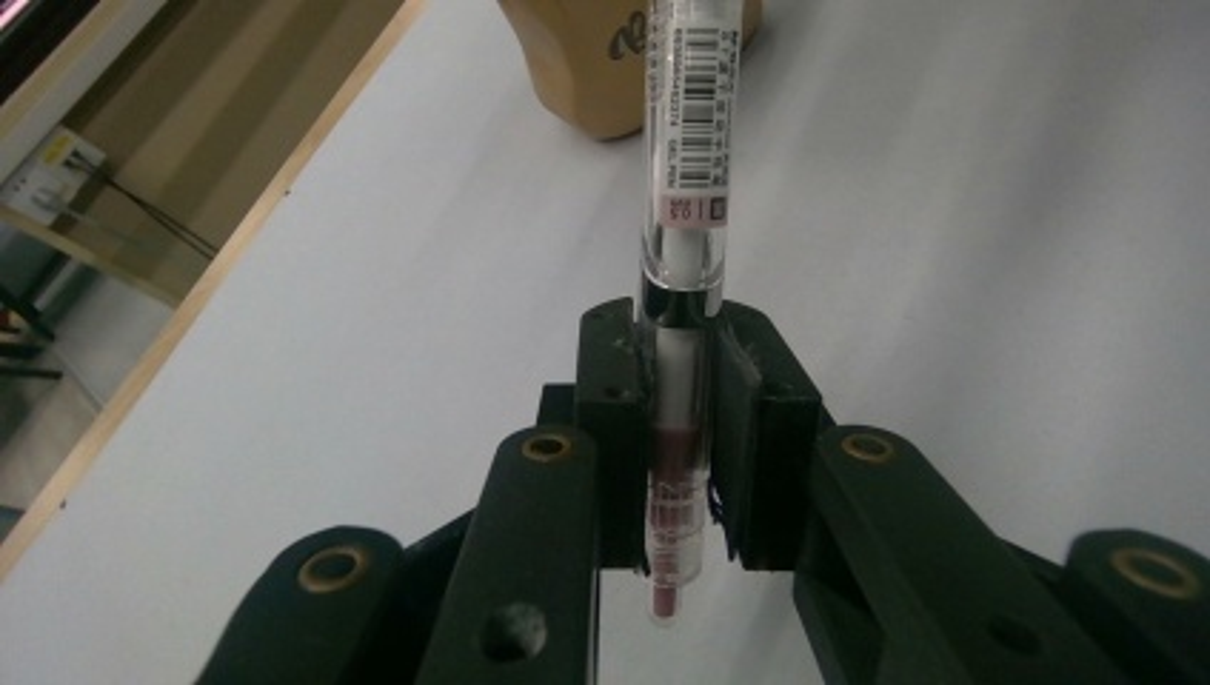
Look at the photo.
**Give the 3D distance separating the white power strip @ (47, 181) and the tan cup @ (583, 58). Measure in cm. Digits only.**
135.4

